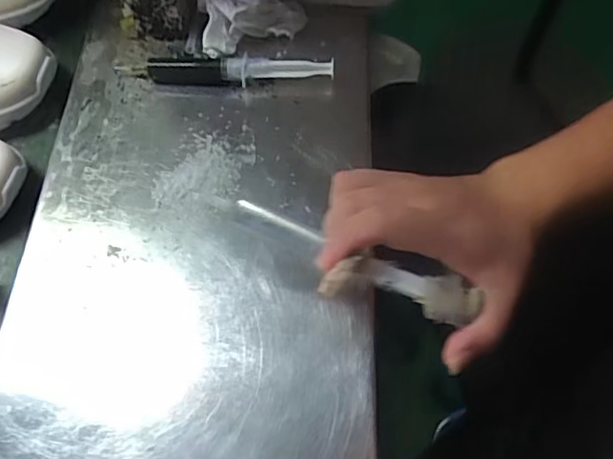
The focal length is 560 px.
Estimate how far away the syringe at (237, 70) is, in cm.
44.1
